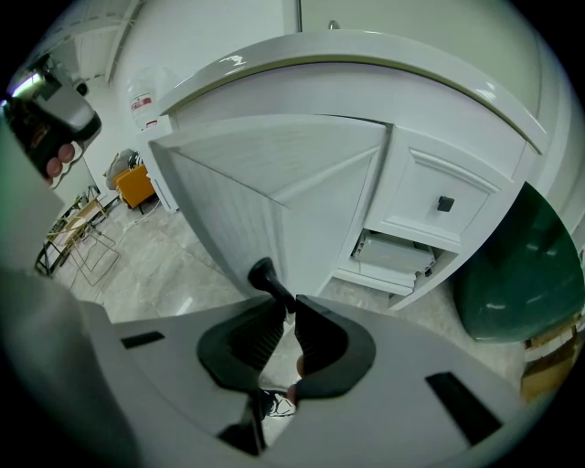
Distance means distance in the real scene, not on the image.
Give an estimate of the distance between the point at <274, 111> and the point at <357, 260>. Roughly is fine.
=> They're about 47 centimetres apart.
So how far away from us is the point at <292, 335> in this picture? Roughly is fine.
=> 49 centimetres.
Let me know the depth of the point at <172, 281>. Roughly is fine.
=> 65 centimetres, roughly.
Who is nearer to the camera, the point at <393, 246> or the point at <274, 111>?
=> That's the point at <274, 111>.
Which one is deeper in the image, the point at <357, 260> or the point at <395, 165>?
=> The point at <357, 260> is further.
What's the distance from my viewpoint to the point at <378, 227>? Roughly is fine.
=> It's about 28 centimetres away.
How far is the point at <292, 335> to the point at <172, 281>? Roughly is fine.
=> Best guess: 75 centimetres.
